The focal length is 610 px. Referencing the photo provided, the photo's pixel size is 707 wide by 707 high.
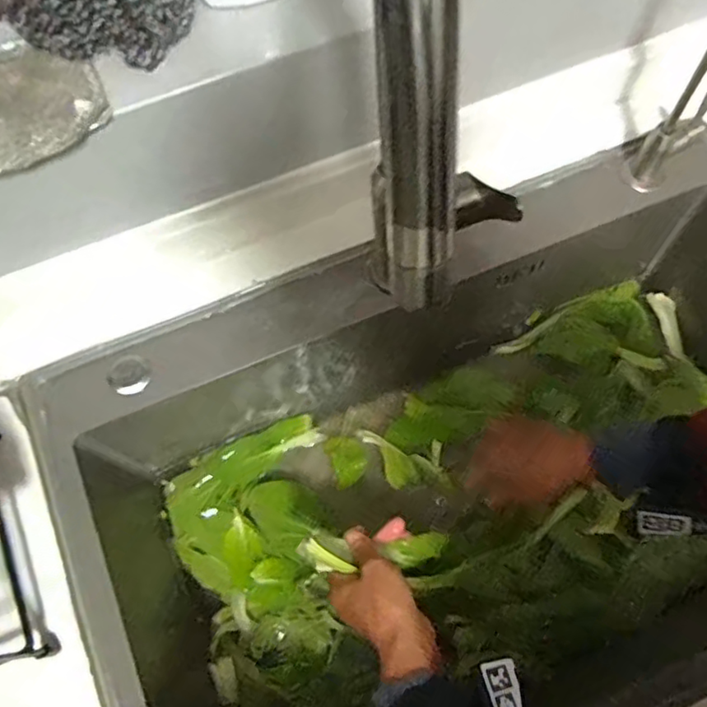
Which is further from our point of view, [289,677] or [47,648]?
[289,677]

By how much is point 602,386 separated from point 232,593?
0.441m

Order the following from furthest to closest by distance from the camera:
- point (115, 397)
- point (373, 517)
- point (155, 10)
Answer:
point (373, 517) → point (115, 397) → point (155, 10)

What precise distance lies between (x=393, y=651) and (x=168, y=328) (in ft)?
1.081

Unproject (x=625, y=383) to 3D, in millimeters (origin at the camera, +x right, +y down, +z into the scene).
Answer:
(296, 34, 637)

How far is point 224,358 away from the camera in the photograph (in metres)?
0.564

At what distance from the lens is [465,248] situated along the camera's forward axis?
1.883 feet

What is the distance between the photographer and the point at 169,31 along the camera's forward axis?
430 mm

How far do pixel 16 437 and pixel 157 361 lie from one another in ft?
0.411

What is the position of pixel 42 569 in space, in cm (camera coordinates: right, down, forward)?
(-25.1, 17.7, 49.9)

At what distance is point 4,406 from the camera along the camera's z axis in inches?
20.62

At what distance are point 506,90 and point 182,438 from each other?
1.465ft

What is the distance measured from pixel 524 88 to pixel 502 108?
2.7 centimetres

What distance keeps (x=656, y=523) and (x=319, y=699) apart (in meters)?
0.343

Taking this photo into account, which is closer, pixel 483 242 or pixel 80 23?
pixel 80 23

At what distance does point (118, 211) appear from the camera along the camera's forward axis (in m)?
0.530

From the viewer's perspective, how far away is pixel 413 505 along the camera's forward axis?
60.4cm

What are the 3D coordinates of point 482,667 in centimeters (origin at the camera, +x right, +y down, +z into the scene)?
(8.5, 20.7, 37.5)

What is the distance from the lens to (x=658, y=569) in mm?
556

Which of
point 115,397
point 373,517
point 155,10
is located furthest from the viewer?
point 373,517

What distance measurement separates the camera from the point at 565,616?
1.797ft

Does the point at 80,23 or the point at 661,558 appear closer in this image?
the point at 80,23

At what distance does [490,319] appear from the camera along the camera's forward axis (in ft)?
2.188
